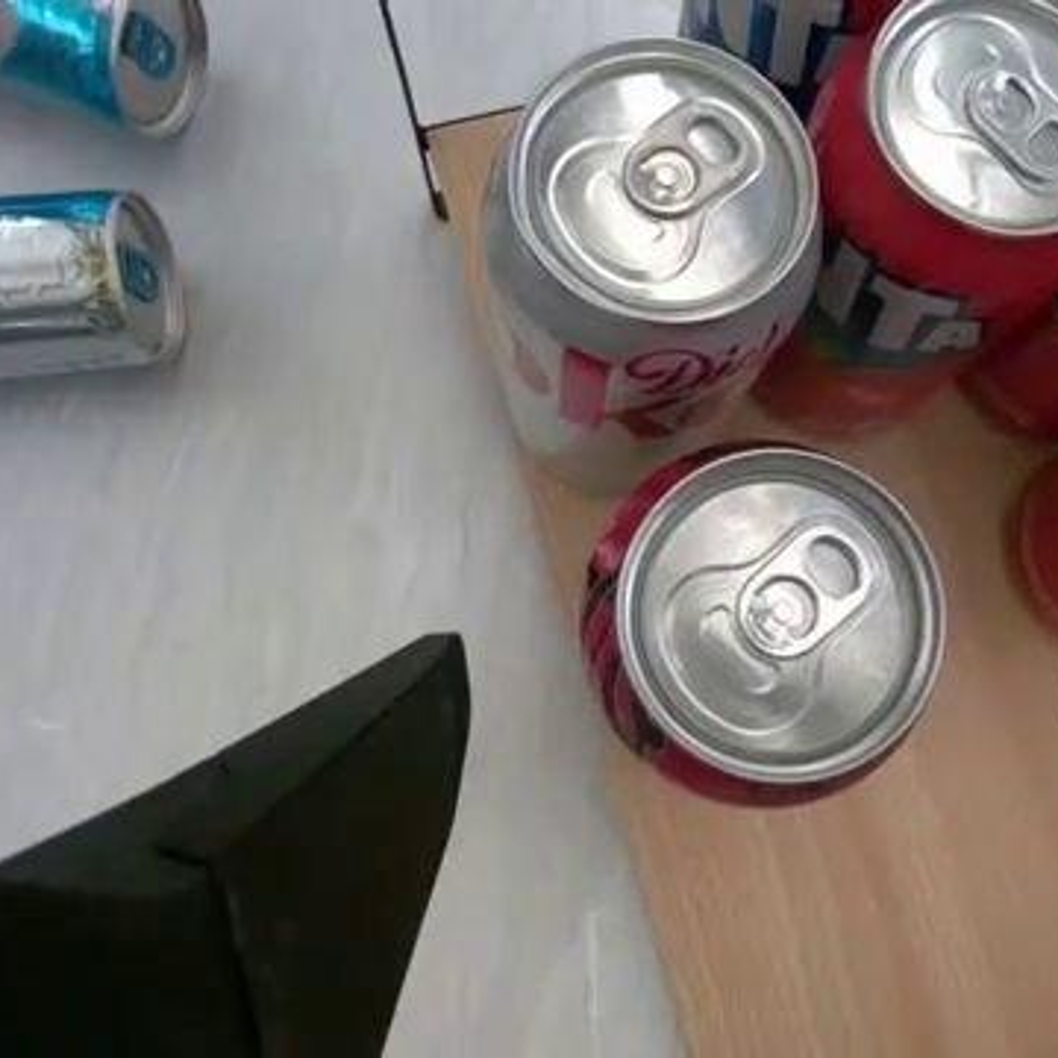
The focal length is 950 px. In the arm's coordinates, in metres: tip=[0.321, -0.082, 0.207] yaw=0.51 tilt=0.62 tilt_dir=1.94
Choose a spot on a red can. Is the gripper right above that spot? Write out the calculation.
Red can: at (762, 624)
Spot straight below the gripper: (710, 713)
Error right in the image ≈ 0.008 m
Error up in the image ≈ 0.014 m
Image right, in the arm's axes = (cos(yaw), sin(yaw)) = (cos(0.51), sin(0.51)) = (0.873, 0.488)
Image up, in the arm's axes = (-sin(yaw), cos(yaw)) = (-0.488, 0.873)
Move = error right * image right + error up * image up = 0.008 * (0.873, 0.488) + 0.014 * (-0.488, 0.873) = (0.000, 0.016) m
Goal = tip + move = (0.321, -0.082) + (0.000, 0.016) = (0.321, -0.066) m
Length of the move = sqrt(0.000^2 + 0.016^2) = 0.016 m
Lined up (within 0.02 m)? 0.016 < 0.02, so yes
